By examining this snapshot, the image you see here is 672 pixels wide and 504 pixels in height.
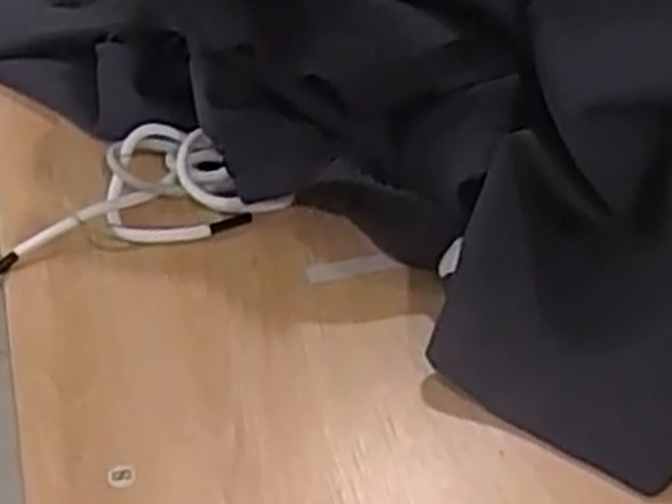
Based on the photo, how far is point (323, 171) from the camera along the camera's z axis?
474mm

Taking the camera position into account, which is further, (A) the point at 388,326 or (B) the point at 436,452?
(A) the point at 388,326

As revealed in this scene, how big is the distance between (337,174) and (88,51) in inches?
7.87

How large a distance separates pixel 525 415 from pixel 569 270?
65 mm

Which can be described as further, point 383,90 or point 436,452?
point 383,90

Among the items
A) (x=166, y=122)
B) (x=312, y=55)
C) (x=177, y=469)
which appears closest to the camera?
(x=177, y=469)

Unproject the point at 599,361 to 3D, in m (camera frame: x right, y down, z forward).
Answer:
(0.108, 0.045, 0.439)

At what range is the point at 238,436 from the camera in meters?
0.441

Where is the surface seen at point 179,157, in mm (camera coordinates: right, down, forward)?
(-81, -49, 539)

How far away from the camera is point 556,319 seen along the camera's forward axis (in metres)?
0.449

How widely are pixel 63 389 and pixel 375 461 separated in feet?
0.460

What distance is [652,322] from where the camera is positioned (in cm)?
43.1

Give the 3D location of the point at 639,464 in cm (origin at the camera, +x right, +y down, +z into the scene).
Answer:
(12.1, 8.5, 42.7)

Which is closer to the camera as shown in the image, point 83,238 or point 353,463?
point 353,463

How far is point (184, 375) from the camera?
45.8 centimetres

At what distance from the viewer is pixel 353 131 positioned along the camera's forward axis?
1.633ft

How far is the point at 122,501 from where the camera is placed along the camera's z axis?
417 millimetres

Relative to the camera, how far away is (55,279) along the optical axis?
504 mm

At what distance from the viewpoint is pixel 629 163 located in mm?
444

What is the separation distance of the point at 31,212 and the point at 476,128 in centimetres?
22.7

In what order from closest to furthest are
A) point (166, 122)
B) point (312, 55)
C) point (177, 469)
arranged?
point (177, 469) → point (312, 55) → point (166, 122)

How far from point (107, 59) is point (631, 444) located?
0.334 m

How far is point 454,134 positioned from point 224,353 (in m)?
0.146
